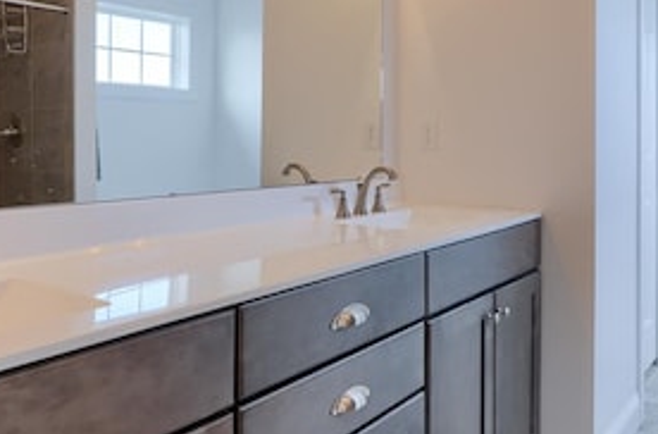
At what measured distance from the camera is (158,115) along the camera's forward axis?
1615 mm

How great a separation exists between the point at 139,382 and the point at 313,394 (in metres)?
0.40

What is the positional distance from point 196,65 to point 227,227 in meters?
0.45

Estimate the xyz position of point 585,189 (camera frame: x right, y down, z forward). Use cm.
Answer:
(80, -9, 205)

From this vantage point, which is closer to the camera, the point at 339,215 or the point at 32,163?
the point at 32,163

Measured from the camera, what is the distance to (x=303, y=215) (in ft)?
6.72

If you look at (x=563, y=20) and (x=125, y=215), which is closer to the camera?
(x=125, y=215)

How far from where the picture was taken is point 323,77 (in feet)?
7.03

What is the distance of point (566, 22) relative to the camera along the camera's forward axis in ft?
6.62

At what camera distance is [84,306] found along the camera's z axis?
1.01m

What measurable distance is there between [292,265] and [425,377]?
0.51m

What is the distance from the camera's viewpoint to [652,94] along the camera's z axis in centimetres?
294

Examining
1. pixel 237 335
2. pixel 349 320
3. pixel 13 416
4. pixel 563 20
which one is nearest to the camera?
pixel 13 416

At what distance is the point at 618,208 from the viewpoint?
2275 millimetres

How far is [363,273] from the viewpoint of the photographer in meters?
1.35

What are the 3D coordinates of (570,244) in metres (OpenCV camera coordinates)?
(0.76, 0.08, 2.09)

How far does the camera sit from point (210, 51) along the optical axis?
68.6 inches

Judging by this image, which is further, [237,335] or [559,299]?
[559,299]

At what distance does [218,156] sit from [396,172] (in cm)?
84

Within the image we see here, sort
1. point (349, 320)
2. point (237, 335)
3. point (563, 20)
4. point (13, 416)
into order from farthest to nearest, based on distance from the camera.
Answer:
1. point (563, 20)
2. point (349, 320)
3. point (237, 335)
4. point (13, 416)

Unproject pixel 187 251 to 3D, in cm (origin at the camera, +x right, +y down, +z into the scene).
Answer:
(-33, 7, 150)

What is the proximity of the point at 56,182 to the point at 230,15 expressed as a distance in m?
0.70

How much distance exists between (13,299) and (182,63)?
0.79 meters
